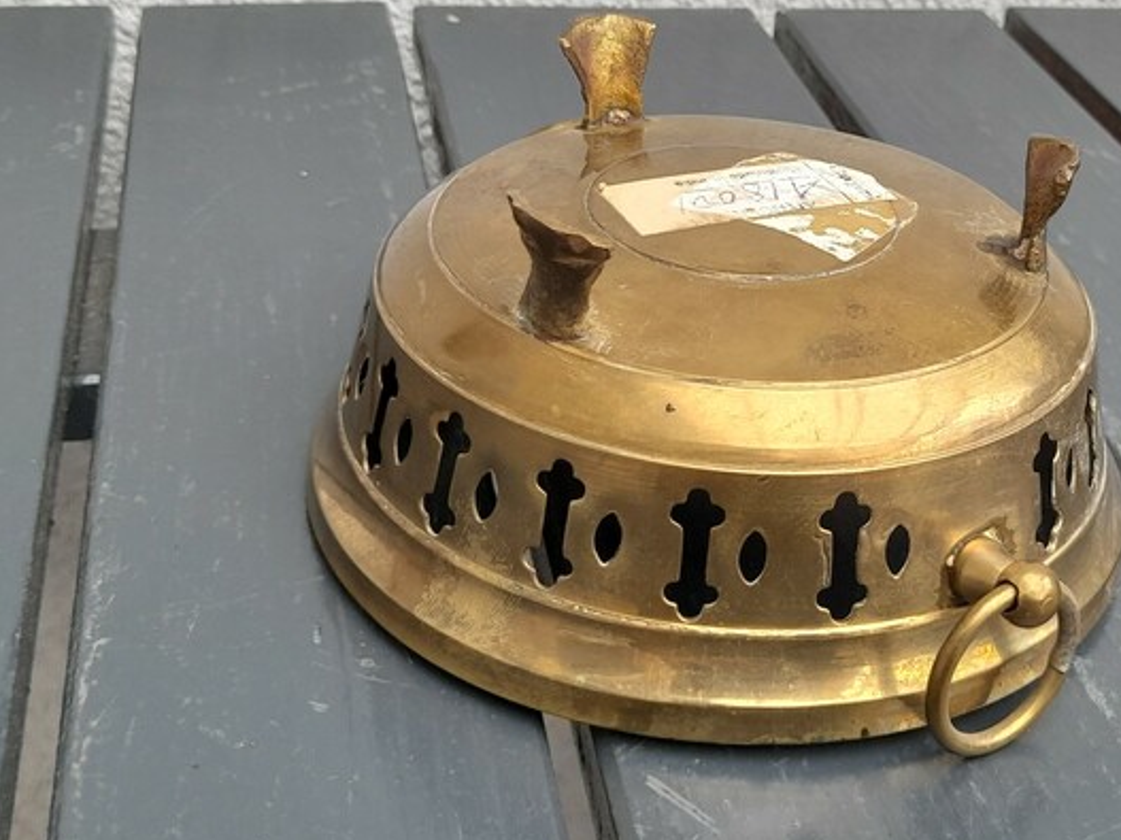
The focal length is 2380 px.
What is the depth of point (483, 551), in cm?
51.9
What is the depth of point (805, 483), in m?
0.496
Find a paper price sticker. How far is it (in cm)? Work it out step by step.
Pixel: (766, 203)
Endpoints: (600, 192), (902, 205)
Apparent span = √((902 − 600)² + (205 − 192)²) = 302 px
True span ≈ 7.2 cm
Depth = focal length × true span / apparent span = 2380 × 7.2 / 302 = 56.7 cm
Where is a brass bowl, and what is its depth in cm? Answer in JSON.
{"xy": [726, 426], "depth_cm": 49.5}
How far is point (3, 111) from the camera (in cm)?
74.4
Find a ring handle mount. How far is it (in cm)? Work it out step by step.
Pixel: (1015, 607)
Endpoints: (971, 756), (1017, 560)
Apparent span = √((1017 − 971)² + (756 − 560)²) = 201 px
True span ≈ 4.2 cm
Depth = focal length × true span / apparent span = 2380 × 4.2 / 201 = 49.7 cm
